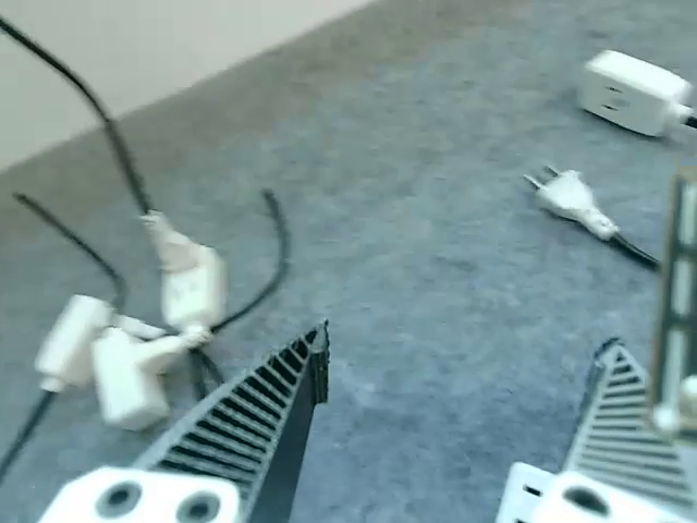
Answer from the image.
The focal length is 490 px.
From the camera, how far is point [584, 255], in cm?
24.3
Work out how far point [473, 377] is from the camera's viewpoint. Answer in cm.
22.9
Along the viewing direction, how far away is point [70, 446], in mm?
282
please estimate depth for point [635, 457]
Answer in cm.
8.5
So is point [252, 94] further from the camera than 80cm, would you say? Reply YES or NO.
NO
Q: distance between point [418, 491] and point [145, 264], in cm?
23.7
